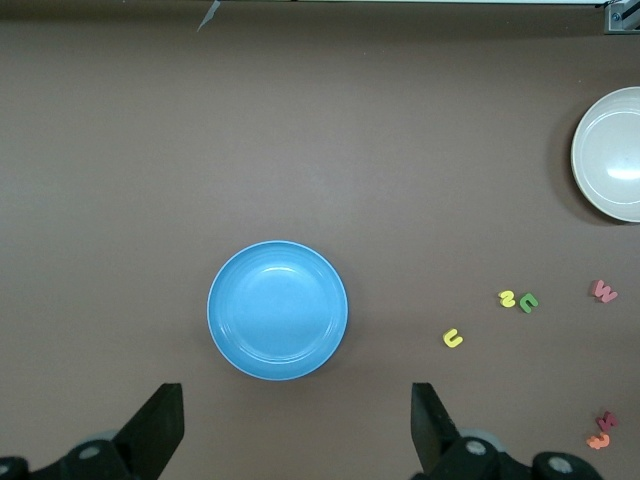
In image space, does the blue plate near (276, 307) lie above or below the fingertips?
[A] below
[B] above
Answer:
B
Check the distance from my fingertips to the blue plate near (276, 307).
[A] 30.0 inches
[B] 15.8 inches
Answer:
B
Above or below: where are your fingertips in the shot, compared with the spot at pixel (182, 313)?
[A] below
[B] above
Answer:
A
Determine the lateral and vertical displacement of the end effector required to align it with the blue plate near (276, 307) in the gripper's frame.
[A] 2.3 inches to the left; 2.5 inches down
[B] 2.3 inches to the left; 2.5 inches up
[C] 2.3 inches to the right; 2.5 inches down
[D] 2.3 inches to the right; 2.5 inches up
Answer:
A
